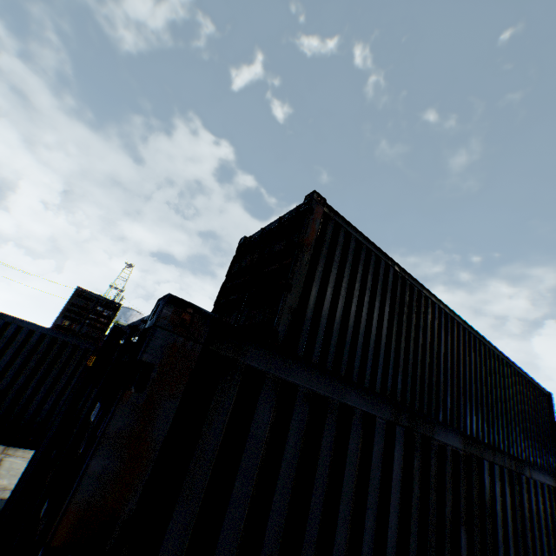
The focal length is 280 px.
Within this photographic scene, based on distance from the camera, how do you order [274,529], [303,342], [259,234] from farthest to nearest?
[259,234] → [303,342] → [274,529]

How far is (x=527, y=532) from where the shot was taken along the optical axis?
3568mm

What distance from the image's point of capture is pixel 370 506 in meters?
2.10

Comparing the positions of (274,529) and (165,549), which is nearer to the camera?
(165,549)

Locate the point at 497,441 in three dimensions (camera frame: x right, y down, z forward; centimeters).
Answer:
(543, 405, 688)

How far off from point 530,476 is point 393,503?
3.30 metres

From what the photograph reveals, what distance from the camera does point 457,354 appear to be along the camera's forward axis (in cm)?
659

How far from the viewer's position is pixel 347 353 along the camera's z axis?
14.3 ft

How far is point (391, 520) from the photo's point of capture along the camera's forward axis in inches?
86.5

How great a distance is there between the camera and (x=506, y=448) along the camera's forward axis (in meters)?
7.12

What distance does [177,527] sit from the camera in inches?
53.2

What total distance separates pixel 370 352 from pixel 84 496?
429cm

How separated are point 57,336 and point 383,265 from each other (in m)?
9.38

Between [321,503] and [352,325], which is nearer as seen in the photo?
[321,503]

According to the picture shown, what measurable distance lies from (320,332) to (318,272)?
925mm

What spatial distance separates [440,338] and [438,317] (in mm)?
477

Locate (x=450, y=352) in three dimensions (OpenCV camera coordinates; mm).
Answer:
(3974, 1712, 6406)

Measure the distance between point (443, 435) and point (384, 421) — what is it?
3.27 ft

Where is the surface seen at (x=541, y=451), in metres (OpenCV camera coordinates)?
(8.07, 5.30, 8.51)

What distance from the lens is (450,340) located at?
6.53 metres

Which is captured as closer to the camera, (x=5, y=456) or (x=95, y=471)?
(x=95, y=471)

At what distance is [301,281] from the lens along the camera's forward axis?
4.04m

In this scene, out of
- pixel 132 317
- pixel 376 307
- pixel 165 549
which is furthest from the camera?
pixel 132 317
